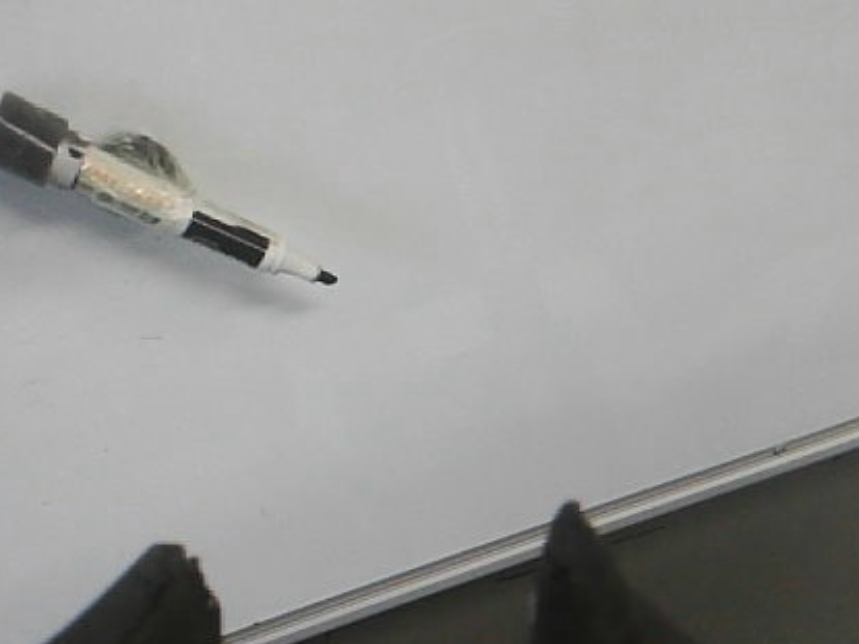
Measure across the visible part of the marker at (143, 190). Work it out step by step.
True span: about 2.8 cm
Endpoints: (132, 219), (161, 145)
Apparent span = sqrt((161 - 132)^2 + (219 - 145)^2) = 79 px
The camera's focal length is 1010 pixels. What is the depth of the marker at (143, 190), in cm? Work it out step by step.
Depth = focal length * true span / apparent span = 1010 * 2.8 / 79 = 35.8 cm
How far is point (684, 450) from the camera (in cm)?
48.2
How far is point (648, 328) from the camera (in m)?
0.44
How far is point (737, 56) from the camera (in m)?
0.39
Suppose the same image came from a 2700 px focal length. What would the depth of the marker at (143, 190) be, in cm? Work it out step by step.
Depth = focal length * true span / apparent span = 2700 * 2.8 / 79 = 95.7 cm
